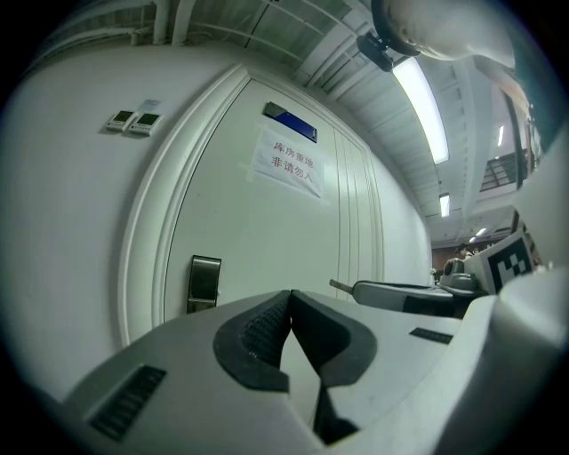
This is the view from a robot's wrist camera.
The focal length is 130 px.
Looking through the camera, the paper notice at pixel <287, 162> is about 478 mm away.
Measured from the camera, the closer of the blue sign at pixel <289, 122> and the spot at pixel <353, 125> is the blue sign at pixel <289, 122>.
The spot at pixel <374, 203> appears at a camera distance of 774 mm.
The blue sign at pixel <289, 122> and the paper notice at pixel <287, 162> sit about 241 mm from each other.
